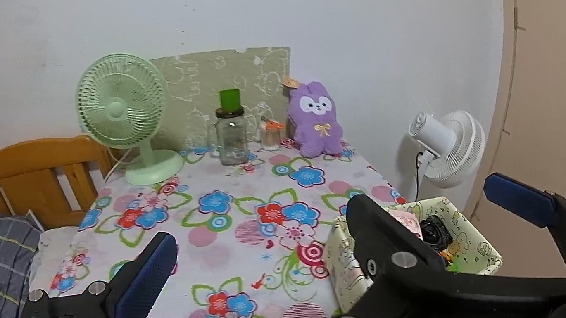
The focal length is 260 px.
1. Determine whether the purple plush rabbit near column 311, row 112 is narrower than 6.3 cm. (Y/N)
N
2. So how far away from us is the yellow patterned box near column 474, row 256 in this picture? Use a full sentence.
The yellow patterned box near column 474, row 256 has a depth from the camera of 25.5 cm.
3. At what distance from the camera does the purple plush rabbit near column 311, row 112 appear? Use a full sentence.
The purple plush rabbit near column 311, row 112 is at a depth of 66.8 cm.
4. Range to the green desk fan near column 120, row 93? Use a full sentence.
Looking through the camera, the green desk fan near column 120, row 93 is about 42.1 cm away.
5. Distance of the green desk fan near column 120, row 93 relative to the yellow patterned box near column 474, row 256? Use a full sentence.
The direct distance between the yellow patterned box near column 474, row 256 and the green desk fan near column 120, row 93 works out to 66.1 cm.
